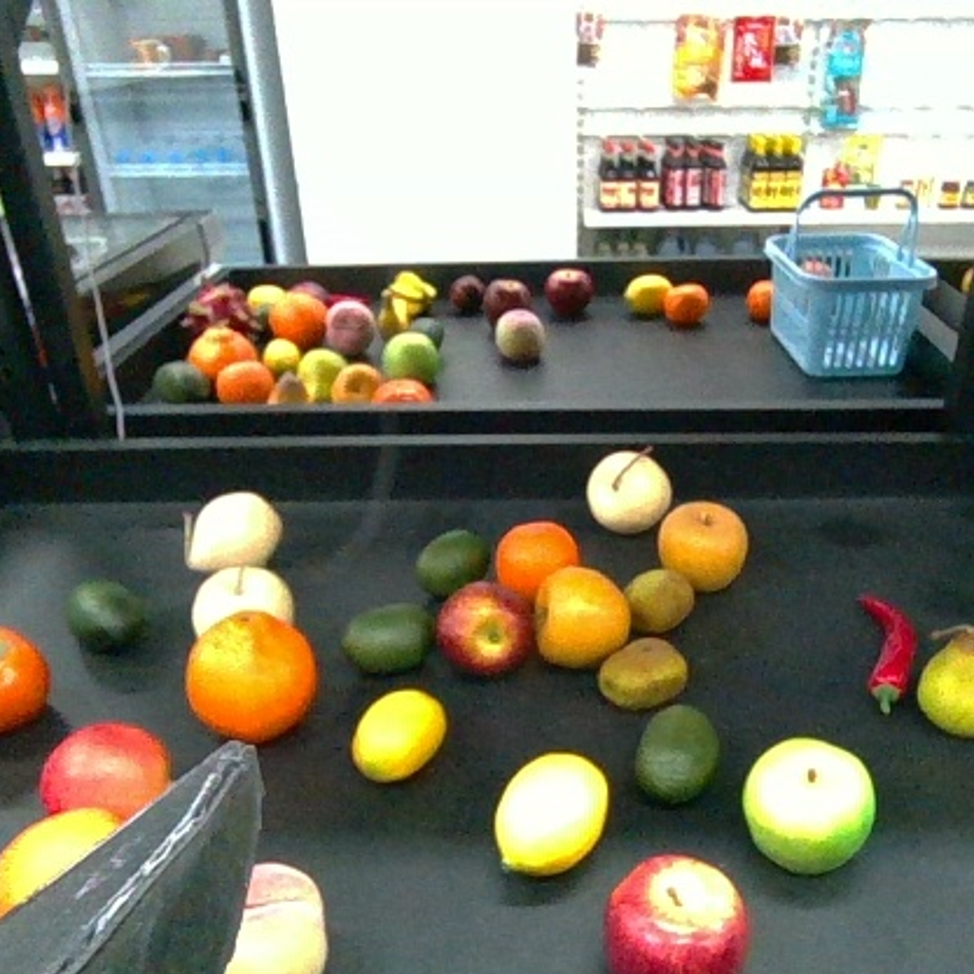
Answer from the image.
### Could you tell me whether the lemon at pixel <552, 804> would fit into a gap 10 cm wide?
yes

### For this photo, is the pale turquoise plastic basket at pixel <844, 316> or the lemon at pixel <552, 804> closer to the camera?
The lemon is closer.

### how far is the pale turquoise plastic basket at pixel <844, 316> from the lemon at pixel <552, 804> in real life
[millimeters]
Around 1095 mm.

